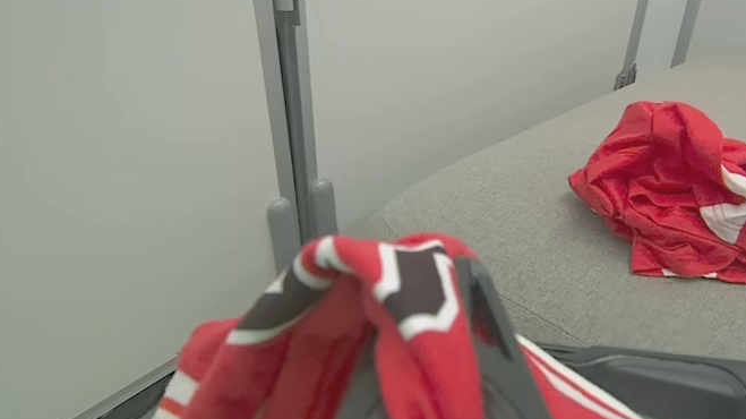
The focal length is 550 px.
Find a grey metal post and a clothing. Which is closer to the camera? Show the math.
Grey metal post: pixel (684, 32), depth ≈ 143.3 cm
Clothing: pixel (663, 182), depth ≈ 47.7 cm
Comparison: 47.7 < 143.3
Closer: clothing
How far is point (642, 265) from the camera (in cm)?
46.7
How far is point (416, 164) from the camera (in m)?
1.014
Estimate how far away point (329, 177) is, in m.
0.861
